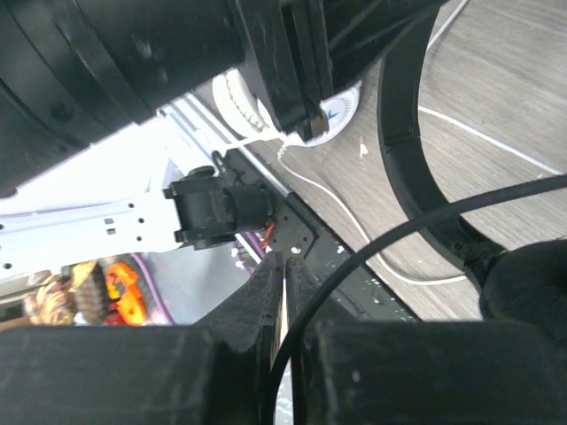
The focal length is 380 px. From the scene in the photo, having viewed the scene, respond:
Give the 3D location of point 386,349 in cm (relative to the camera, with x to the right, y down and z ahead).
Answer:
(0.9, 1.2, 3.3)

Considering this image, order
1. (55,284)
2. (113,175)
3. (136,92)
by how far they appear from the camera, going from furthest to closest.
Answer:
(55,284)
(113,175)
(136,92)

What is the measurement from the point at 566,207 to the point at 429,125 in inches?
5.12

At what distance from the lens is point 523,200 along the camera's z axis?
30.3 cm

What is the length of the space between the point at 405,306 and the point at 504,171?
0.547ft

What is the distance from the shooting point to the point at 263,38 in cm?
10.0

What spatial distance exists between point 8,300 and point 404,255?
166.98 inches

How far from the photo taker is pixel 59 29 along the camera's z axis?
0.090 m

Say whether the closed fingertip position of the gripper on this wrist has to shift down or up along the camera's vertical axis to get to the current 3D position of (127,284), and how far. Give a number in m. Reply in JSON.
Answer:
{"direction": "down", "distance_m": 0.136}

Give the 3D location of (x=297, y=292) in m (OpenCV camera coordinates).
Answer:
(0.004, 0.021, 0.102)

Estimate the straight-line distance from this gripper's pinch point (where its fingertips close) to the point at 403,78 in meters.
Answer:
0.099

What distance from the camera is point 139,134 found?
2.351 ft

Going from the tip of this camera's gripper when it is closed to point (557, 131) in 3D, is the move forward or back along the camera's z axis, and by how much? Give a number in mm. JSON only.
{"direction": "forward", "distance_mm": 131}

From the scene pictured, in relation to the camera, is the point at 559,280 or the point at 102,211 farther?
the point at 102,211

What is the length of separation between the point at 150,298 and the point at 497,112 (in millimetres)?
747

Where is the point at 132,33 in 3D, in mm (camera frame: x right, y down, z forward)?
(-37, -44, 95)

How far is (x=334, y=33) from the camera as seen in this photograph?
0.129 meters

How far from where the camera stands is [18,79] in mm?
91

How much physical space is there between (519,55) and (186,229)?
1.115 ft

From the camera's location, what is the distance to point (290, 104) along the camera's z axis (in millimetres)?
120

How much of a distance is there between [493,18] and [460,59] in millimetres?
37

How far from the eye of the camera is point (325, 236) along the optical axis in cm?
45.9

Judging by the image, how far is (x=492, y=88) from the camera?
12.16 inches

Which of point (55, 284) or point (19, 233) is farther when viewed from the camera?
point (55, 284)

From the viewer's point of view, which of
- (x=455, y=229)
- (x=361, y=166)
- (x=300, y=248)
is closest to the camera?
(x=455, y=229)

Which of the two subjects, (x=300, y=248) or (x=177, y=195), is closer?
(x=177, y=195)

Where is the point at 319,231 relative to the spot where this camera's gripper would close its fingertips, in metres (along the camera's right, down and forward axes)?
(0.044, 0.003, 0.315)
